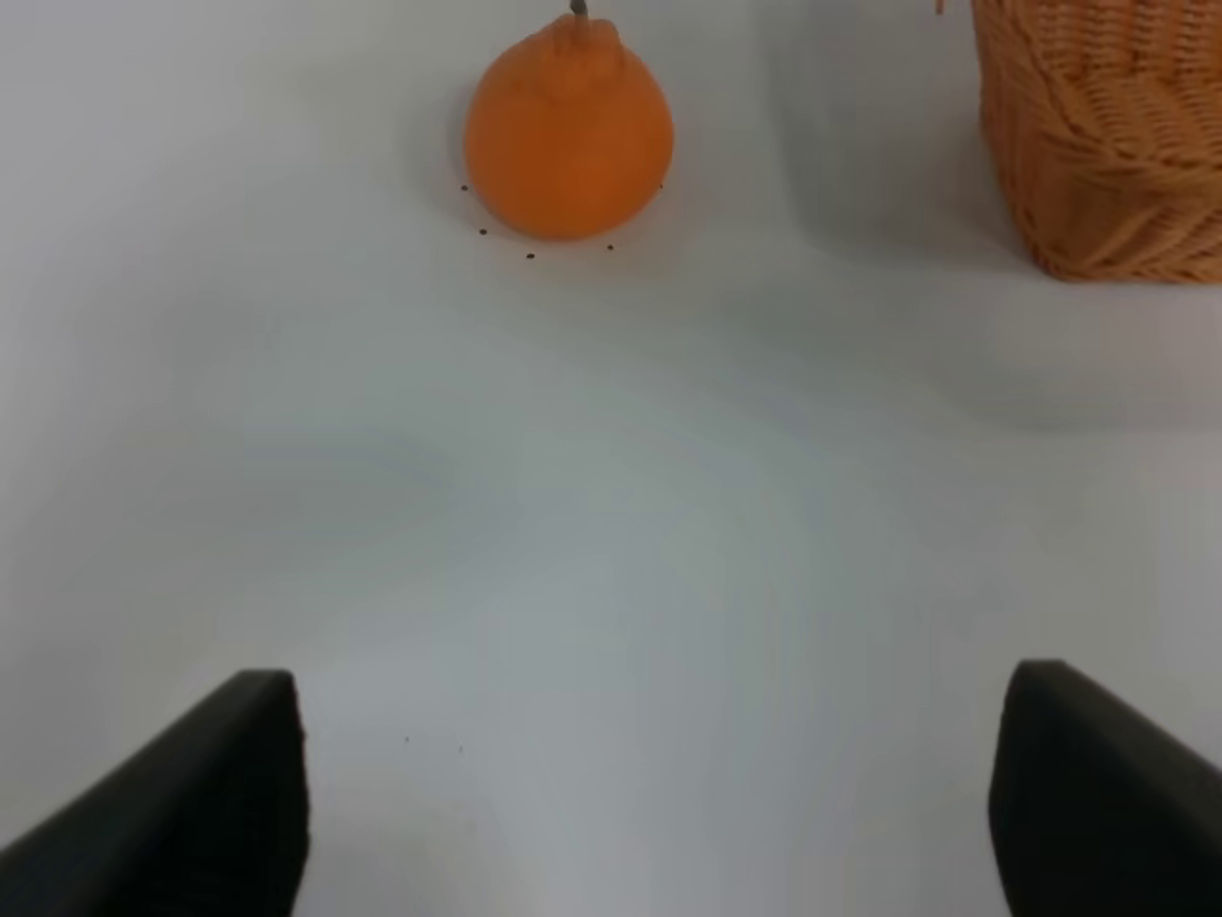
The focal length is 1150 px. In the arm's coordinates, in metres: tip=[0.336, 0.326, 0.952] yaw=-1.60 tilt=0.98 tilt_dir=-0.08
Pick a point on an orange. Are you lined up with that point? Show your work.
Orange: pixel (569, 136)
Going straight down, the gripper lands: below the image
Offset right in the image ≈ -0.008 m
Offset up in the image ≈ 0.301 m
Image right, in the arm's axes = (cos(yaw), sin(yaw)) = (cos(-1.60), sin(-1.60)) = (-0.029, -1.000)
Image up, in the arm's axes = (-sin(yaw), cos(yaw)) = (1.000, -0.029)
Move = offset right * image right + offset up * image up = -0.008 * (-0.029, -1.000) + 0.301 * (1.000, -0.029) = (0.301, -0.001) m
New position = tip + move = (0.336, 0.326) + (0.301, -0.001) = (0.637, 0.325) m
Distance to move = sqrt(0.301^2 + (-0.001)^2) = 0.301 m
Lined up (within 0.02 m)? 0.301 >= 0.02, so no
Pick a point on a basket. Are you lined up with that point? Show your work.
Basket: pixel (1100, 144)
Going straight down, the gripper lands: below the image
Offset right in the image ≈ 0.171 m
Offset up in the image ≈ 0.264 m
Image right, in the arm's axes = (cos(yaw), sin(yaw)) = (cos(-1.60), sin(-1.60)) = (-0.029, -1.000)
Image up, in the arm's axes = (-sin(yaw), cos(yaw)) = (1.000, -0.029)
Move = offset right * image right + offset up * image up = 0.171 * (-0.029, -1.000) + 0.264 * (1.000, -0.029) = (0.259, -0.179) m
New position = tip + move = (0.336, 0.326) + (0.259, -0.179) = (0.595, 0.147) m
Distance to move = sqrt(0.259^2 + (-0.179)^2) = 0.315 m
Lined up (within 0.02 m)? 0.315 >= 0.02, so no
